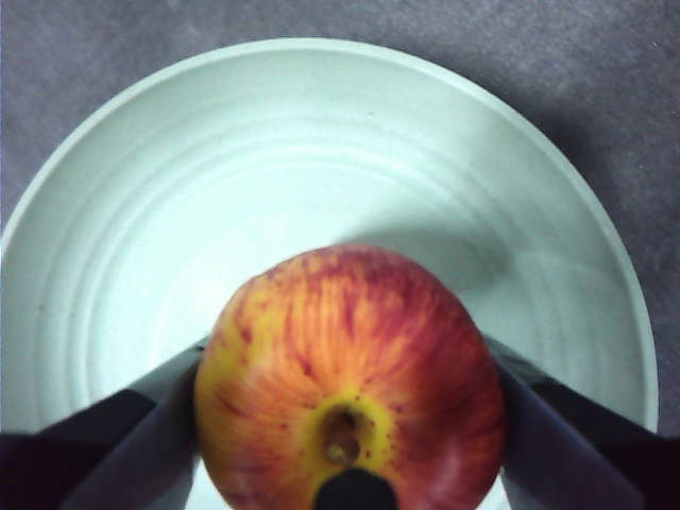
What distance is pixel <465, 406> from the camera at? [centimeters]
8.9 cm.

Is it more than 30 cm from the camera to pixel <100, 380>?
No.

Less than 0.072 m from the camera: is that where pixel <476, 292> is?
No.

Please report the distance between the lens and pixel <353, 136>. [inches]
5.8 in.

